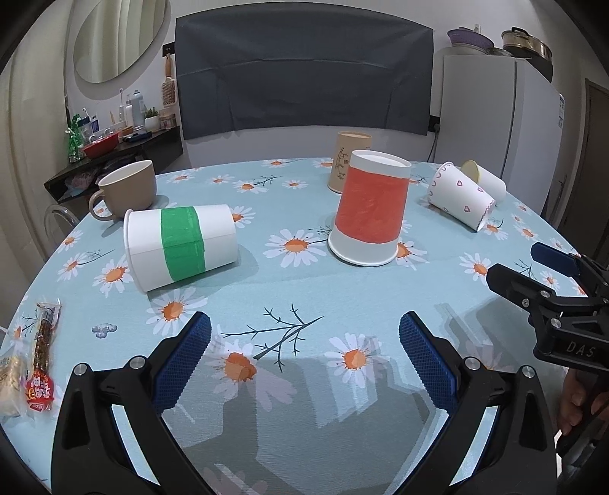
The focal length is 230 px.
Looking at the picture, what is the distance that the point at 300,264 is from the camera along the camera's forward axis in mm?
213

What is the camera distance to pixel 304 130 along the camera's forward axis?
919mm

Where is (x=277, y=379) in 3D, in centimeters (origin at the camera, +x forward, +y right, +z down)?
(12.8, -1.6, 8.0)

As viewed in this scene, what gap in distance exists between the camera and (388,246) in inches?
8.06

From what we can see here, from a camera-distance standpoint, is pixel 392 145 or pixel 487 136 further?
pixel 392 145

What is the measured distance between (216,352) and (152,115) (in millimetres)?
1059

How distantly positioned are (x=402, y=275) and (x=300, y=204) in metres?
0.17

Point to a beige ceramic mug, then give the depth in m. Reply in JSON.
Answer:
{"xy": [127, 190], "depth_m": 0.260}

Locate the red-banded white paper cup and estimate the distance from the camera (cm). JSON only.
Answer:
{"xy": [372, 213], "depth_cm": 18.6}

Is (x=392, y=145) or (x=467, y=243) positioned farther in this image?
(x=392, y=145)

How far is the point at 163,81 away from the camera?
67.2cm

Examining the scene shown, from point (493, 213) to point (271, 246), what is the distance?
1.288 feet

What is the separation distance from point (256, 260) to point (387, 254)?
0.12 metres

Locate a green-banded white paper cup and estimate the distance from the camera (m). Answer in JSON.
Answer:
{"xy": [181, 242], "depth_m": 0.159}

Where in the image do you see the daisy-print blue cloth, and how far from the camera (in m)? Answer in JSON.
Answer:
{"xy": [304, 292], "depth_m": 0.187}

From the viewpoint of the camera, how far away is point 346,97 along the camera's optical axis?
2.762 feet

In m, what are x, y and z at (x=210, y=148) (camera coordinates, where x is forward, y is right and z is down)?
(0.909, -0.409, -0.439)

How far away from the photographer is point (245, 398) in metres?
0.12

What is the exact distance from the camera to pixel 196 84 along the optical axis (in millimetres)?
726

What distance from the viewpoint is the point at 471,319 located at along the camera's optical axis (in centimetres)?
15.5
